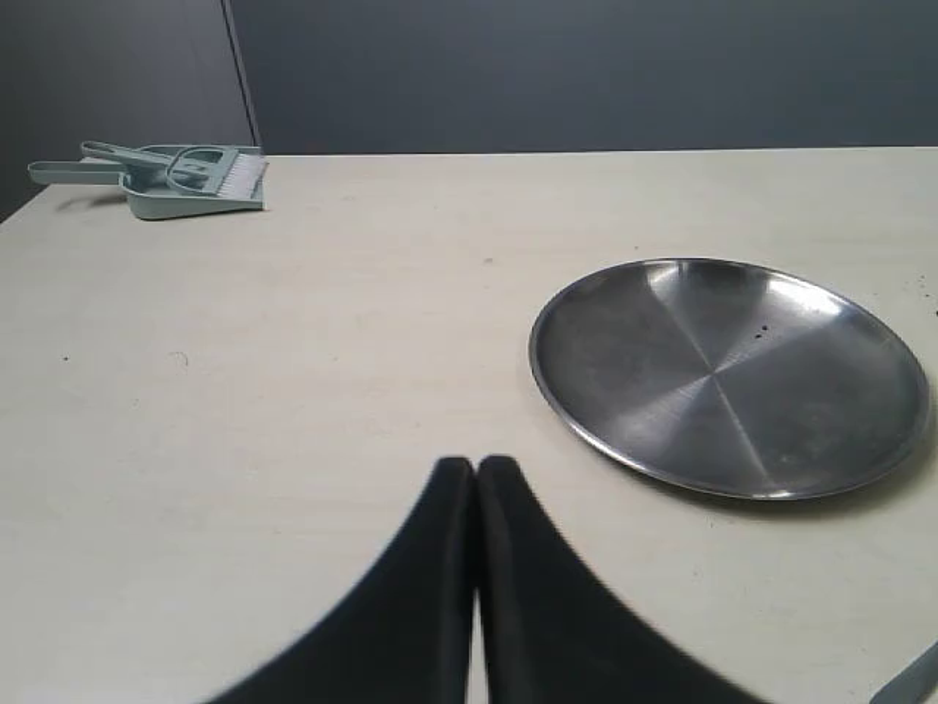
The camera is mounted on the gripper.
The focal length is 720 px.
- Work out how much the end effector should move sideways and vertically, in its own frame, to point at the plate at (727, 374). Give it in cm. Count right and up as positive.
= [+13.9, -9.3]
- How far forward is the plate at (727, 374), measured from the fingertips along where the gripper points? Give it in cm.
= 25.4
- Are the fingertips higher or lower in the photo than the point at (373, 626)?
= higher
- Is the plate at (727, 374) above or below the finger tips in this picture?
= above
